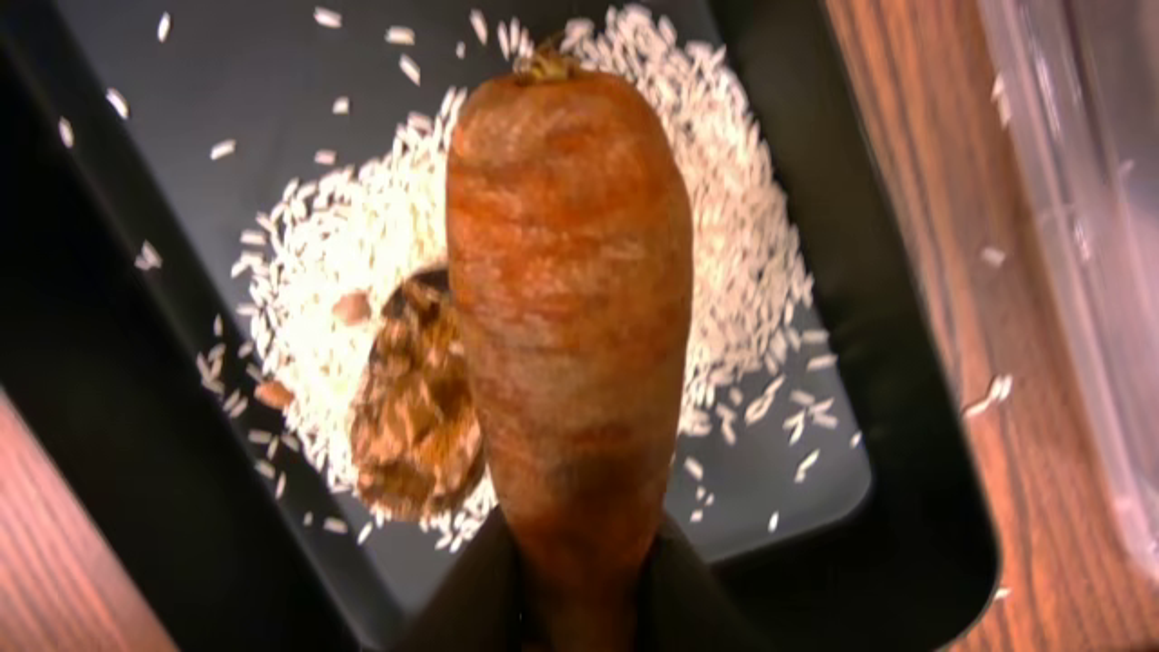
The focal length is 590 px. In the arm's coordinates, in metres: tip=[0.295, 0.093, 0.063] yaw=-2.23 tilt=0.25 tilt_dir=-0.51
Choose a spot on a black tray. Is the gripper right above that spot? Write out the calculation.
Black tray: pixel (891, 576)
Spot straight below the gripper: (575, 536)
Offset right in the image ≈ 0.077 m
Offset up in the image ≈ -0.037 m
Image right, in the arm's axes = (cos(yaw), sin(yaw)) = (cos(-2.23), sin(-2.23)) = (-0.612, -0.790)
Image up, in the arm's axes = (-sin(yaw), cos(yaw)) = (0.790, -0.612)
Move = offset right × image right + offset up × image up = 0.077 × (-0.612, -0.790) + (-0.037) × (0.790, -0.612) = (-0.076, -0.038) m
Target = tip + move = (0.295, 0.093) + (-0.076, -0.038) = (0.219, 0.055) m
Distance to move = √((-0.076)² + (-0.038)²) = 0.085 m
Lined up (within 0.02 m)? 0.085 ≥ 0.02, so no
